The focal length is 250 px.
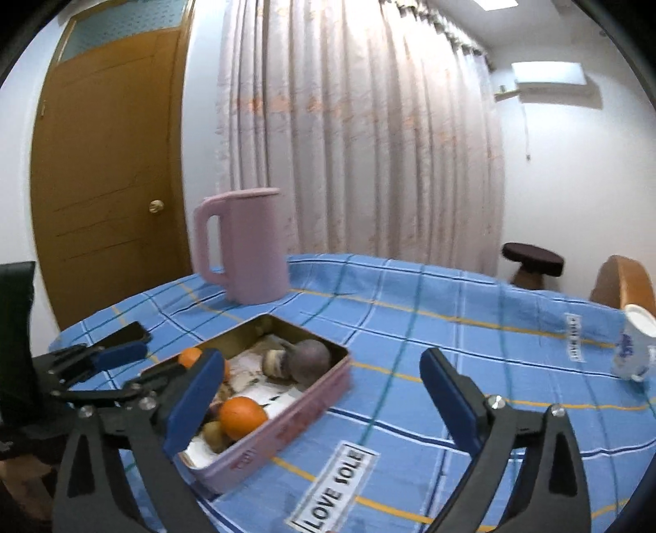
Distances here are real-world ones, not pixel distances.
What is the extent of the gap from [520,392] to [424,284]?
0.840 feet

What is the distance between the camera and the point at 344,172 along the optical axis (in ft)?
3.899

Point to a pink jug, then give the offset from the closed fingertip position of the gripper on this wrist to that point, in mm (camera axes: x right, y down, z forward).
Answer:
(244, 246), offset (-139, -99, 312)

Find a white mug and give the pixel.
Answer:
(634, 349)

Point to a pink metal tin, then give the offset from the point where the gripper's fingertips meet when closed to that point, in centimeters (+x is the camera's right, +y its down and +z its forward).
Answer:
(287, 422), offset (-2.9, 8.3, 5.8)

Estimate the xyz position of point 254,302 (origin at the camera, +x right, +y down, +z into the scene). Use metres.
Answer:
(-0.126, 0.042, 0.472)

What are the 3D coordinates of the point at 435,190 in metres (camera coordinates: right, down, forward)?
(0.760, -0.598, 1.464)

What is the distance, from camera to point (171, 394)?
73 mm

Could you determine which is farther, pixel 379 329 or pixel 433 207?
pixel 433 207

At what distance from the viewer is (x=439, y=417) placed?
0.676 ft

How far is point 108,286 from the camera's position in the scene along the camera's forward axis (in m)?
0.803

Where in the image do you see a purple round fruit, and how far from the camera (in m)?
[310,360], 0.257 m

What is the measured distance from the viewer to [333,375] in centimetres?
22.9

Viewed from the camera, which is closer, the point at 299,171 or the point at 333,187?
the point at 299,171

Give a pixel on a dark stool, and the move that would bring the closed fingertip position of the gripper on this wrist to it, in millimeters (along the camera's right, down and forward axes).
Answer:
(533,263), offset (1645, -174, 1286)

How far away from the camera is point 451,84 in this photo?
49.90 inches

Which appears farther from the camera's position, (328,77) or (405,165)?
(405,165)

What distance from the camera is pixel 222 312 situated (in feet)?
1.423

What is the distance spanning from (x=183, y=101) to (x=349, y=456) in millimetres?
1304

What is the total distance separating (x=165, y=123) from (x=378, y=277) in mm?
1095

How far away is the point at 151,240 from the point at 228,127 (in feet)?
1.905

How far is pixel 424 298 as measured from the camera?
1.347ft
